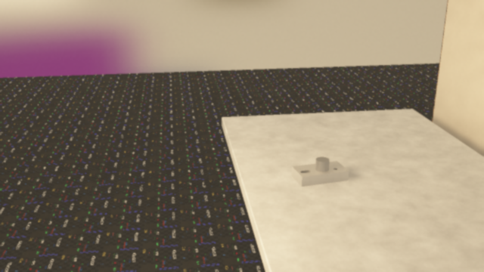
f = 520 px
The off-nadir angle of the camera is 70°.
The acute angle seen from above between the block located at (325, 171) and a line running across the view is 16°.
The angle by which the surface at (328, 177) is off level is 89°.
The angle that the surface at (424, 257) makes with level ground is 0°.
